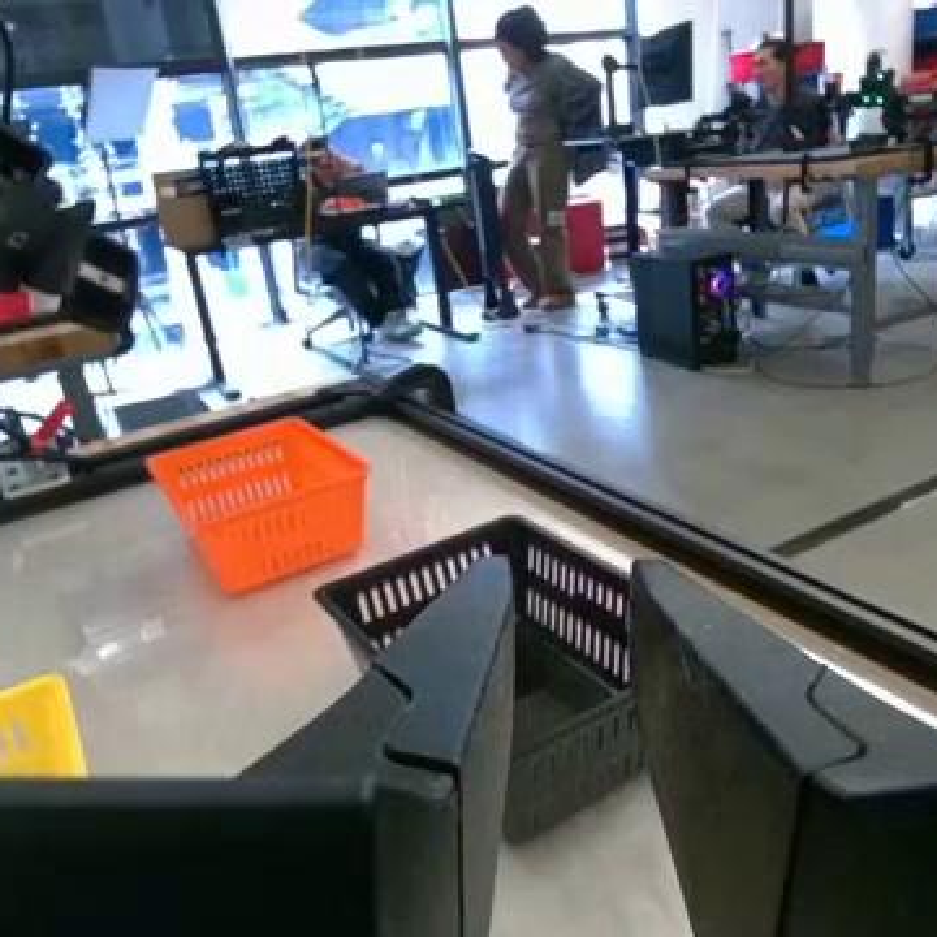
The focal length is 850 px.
Query: Vertically, in the tool's frame, how far is it from the tool tip's line to the yellow basket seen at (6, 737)?
Result: 15.9 centimetres down
Query: what's the side-to-side gap from the fingers to the yellow basket
Result: 20.6 centimetres to the left
Query: Given the gripper's current pointing direction, how far ahead of the fingertips is the yellow basket?
Result: 17.4 centimetres
